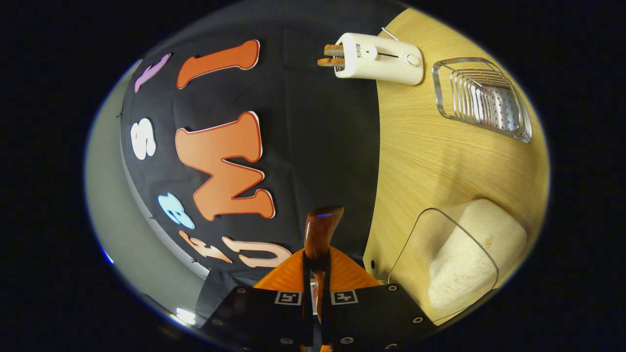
<question>pixel column 412, row 215 further than 20 inches from cam</question>
<answer>No</answer>
<question>If you measured straight from the reddish-brown wooden spoon seen at column 320, row 234 to pixel column 404, row 199 with a ruler, what would you get? (Unit: inches) Digits only.</question>
<answer>15.7</answer>
<question>Which is farther away in this picture, pixel column 365, row 160 or the reddish-brown wooden spoon seen at column 320, row 234?</question>
<answer>pixel column 365, row 160</answer>
<question>distance camera pixel column 310, row 145
(Unit: inches) Digits only.</question>
<answer>17.7</answer>
